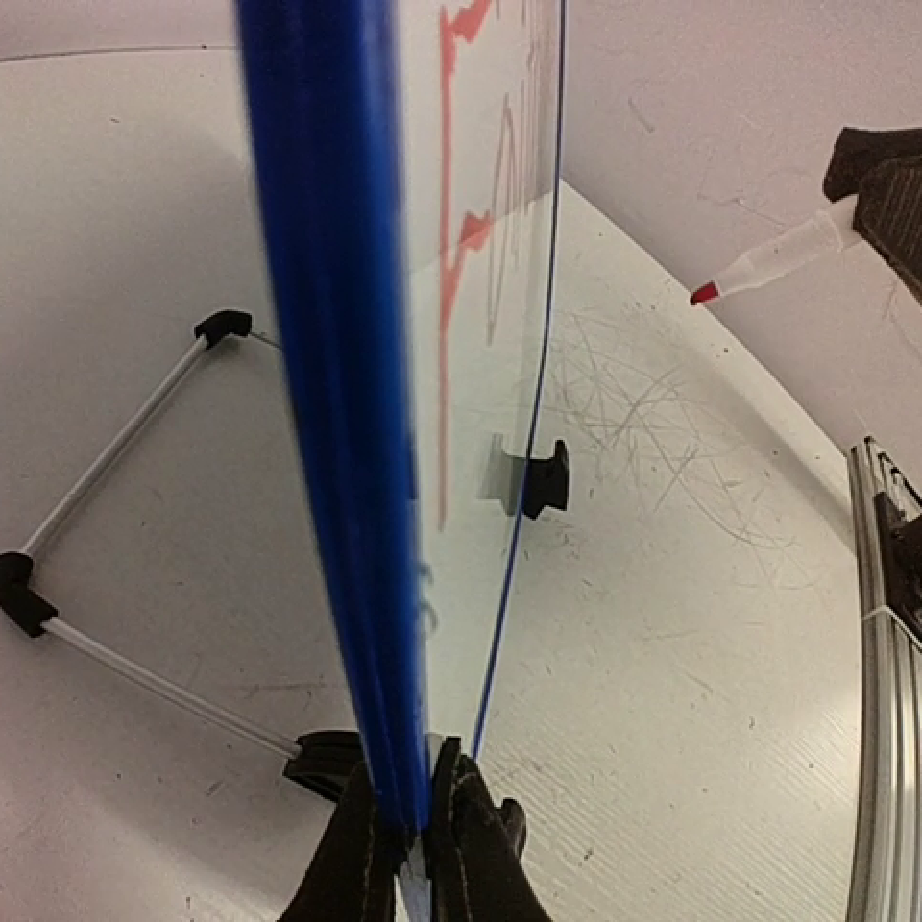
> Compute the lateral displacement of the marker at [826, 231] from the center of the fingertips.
Looks like 8.4 centimeters right.
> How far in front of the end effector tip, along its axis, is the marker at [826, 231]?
Something like 5.9 centimeters.
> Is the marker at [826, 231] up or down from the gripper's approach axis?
Go up.
